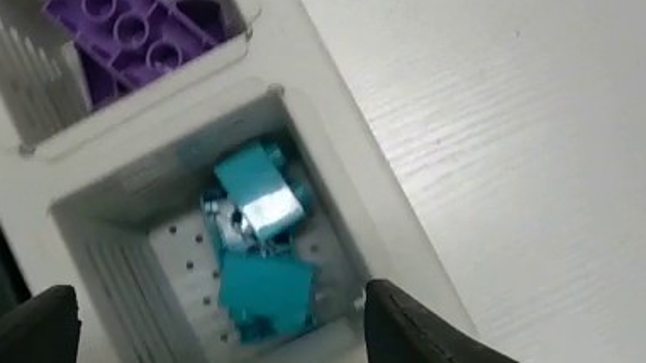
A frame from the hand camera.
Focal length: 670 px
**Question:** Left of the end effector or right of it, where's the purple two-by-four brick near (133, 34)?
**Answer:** left

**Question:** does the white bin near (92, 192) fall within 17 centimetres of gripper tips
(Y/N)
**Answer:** Y

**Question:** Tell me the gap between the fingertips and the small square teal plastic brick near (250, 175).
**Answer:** about 9.2 centimetres

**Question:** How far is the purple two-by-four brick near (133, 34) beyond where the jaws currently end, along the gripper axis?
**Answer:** about 12.4 centimetres

